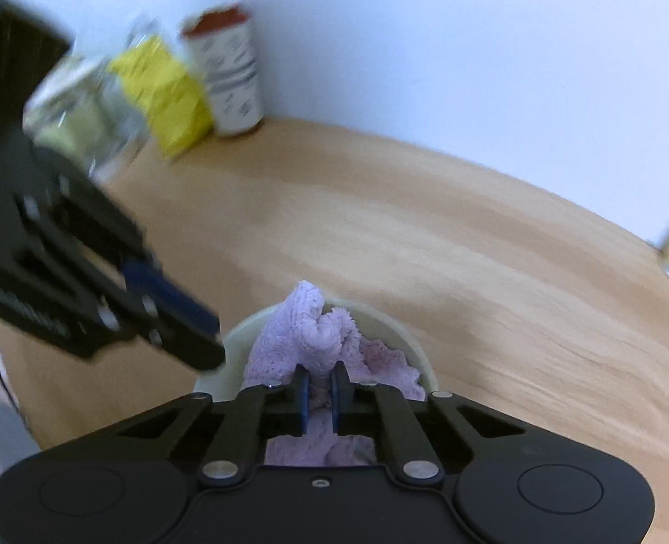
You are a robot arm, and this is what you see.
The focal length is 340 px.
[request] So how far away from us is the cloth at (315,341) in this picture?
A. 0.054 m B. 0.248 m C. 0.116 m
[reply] C
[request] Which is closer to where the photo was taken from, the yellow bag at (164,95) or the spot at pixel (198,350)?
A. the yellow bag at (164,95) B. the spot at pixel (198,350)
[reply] B
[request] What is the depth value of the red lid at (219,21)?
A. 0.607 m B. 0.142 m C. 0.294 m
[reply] C
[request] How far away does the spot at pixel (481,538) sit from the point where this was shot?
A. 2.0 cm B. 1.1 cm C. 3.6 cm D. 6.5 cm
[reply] C
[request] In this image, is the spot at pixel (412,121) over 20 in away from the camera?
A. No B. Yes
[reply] A
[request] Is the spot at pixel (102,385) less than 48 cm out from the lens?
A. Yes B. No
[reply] A
